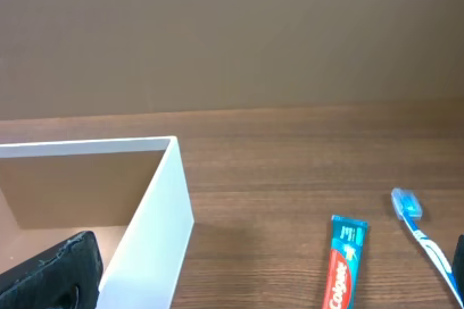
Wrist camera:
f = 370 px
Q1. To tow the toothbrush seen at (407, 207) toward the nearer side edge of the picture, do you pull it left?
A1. no

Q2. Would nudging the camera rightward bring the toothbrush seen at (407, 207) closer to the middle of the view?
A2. yes

